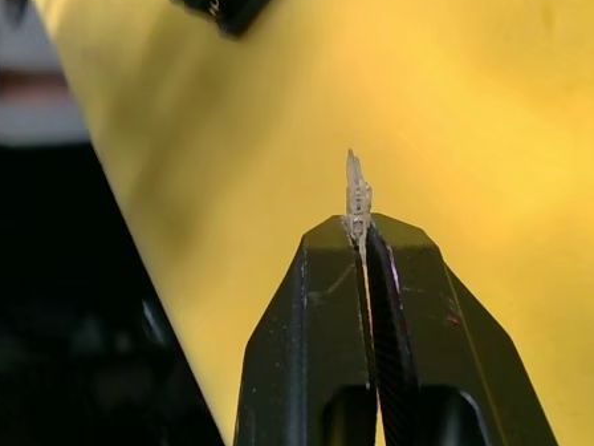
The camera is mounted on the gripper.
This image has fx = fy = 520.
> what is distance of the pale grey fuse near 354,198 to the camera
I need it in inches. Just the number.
4
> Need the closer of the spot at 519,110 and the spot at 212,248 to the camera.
spot at 519,110
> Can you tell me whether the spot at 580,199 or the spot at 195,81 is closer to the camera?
spot at 580,199
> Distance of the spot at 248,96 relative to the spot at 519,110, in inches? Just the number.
4
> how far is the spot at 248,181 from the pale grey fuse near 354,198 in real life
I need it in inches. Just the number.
4
